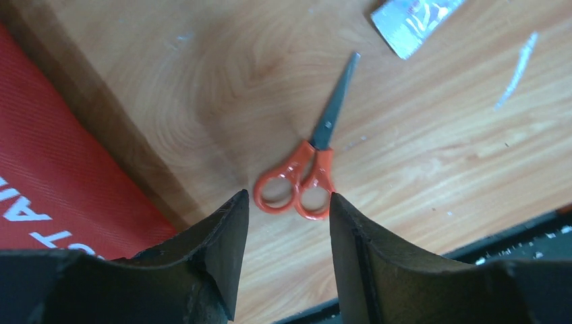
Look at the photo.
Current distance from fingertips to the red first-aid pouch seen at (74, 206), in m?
0.090

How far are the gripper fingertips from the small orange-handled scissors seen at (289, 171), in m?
0.014

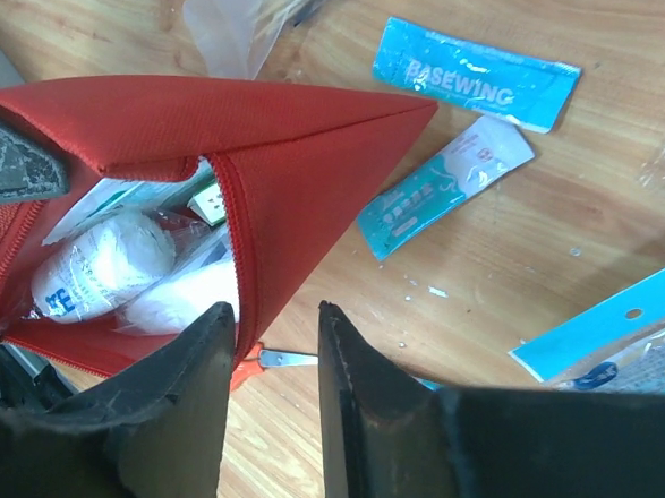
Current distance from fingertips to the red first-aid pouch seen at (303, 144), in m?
0.051

